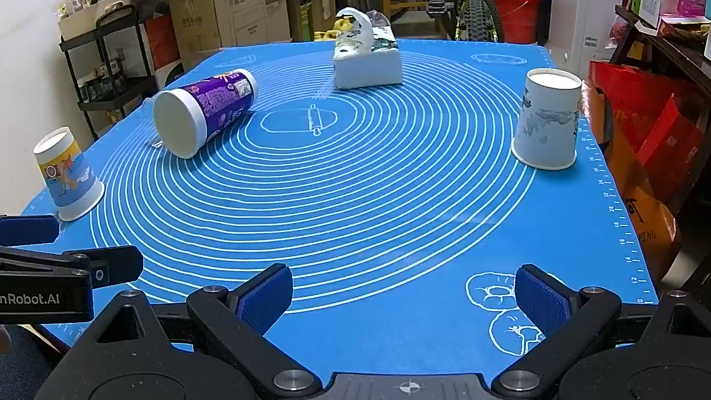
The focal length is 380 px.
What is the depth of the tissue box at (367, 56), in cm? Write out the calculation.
Physical size ≈ 8.8 cm
Endpoints: (333, 60), (399, 53)
Size in the image = √((399 − 333)² + (60 − 53)²) = 66 px
Distance from the camera = focal length × physical size / size in the image = 380 × 8.8 / 66 = 50.7 cm
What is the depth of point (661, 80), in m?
0.908
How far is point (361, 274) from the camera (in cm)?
24.9
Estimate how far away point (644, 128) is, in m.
0.979
